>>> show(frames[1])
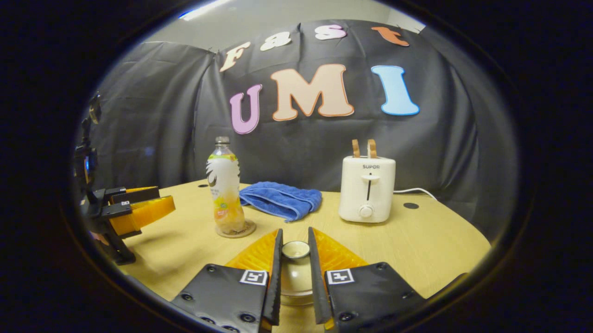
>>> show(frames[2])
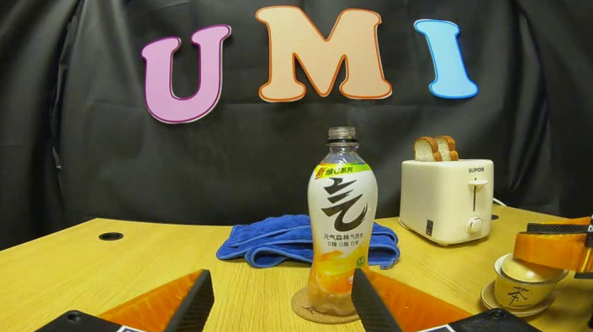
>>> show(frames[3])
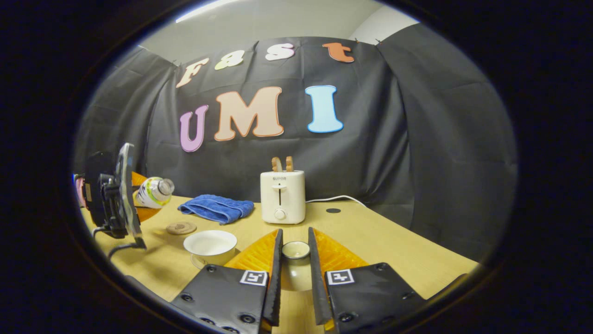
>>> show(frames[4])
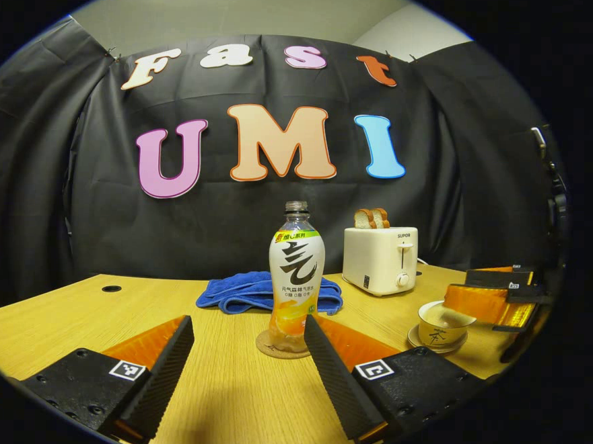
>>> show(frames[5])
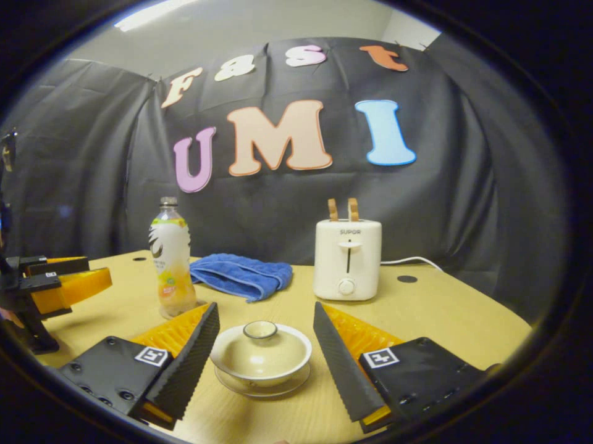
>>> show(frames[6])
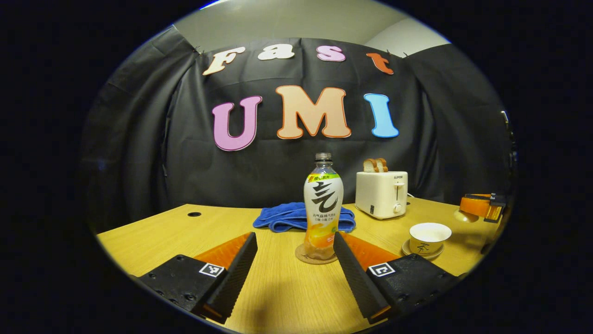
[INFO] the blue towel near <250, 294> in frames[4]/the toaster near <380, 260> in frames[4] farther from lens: The toaster
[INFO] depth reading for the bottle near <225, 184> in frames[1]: 25 centimetres
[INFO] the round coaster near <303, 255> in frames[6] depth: 22 centimetres
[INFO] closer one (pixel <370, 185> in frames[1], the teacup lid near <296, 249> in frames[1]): The teacup lid near <296, 249> in frames[1]
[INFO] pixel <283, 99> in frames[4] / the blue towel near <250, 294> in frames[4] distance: 81 centimetres
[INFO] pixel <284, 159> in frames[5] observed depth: 70 centimetres
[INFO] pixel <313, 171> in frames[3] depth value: 72 centimetres
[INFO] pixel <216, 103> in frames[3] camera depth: 74 centimetres
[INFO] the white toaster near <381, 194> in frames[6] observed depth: 41 centimetres
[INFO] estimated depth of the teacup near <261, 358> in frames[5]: 12 centimetres
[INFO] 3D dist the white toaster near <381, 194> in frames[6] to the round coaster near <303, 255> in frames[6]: 32 centimetres
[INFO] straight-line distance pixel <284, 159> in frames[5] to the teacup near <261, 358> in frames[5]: 69 centimetres
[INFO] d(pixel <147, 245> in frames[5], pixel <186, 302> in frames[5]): 86 centimetres
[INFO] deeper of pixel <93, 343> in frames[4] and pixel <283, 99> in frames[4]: Pixel <283, 99> in frames[4]
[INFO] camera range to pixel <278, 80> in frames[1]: 67 centimetres
